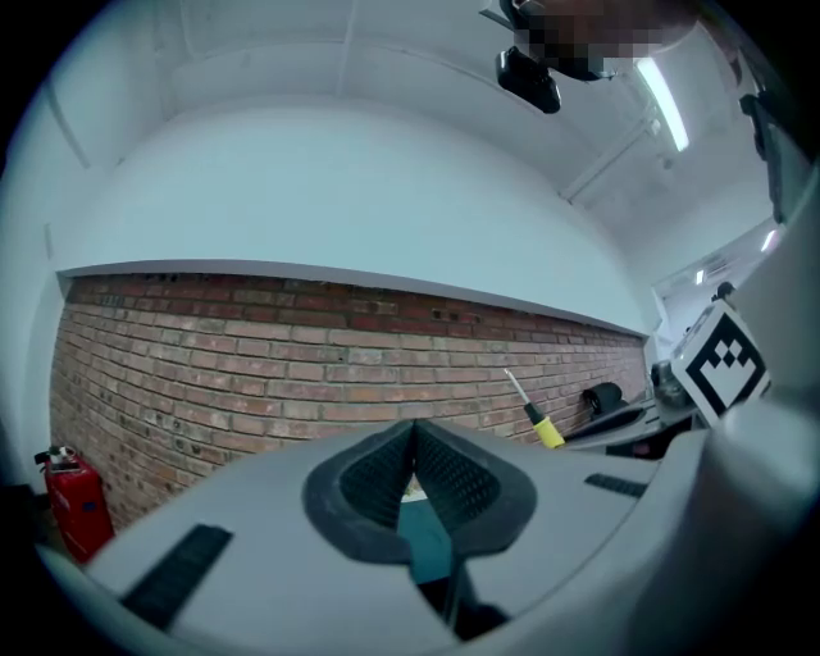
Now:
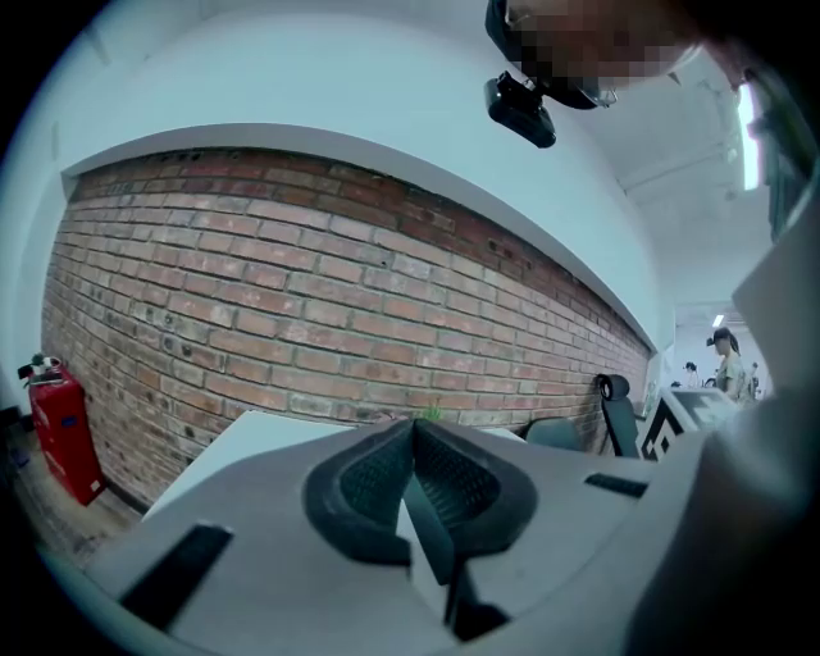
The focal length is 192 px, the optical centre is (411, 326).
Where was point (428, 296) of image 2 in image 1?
[384, 378]
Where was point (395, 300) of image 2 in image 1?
[355, 388]
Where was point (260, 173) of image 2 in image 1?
[229, 295]
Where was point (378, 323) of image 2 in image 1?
[344, 410]
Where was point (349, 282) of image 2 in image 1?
[314, 381]
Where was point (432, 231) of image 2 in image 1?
[378, 319]
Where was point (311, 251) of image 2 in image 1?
[281, 360]
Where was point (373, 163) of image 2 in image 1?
[315, 277]
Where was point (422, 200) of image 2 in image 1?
[364, 294]
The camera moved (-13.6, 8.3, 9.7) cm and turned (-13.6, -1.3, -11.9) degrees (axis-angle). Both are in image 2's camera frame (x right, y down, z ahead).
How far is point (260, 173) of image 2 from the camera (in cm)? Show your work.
In image 1: (229, 295)
Lens distortion: too large to triangulate
Depth: about 37.0 cm
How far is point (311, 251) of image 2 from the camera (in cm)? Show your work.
In image 1: (281, 360)
Lens distortion: too large to triangulate
Depth: about 42.8 cm
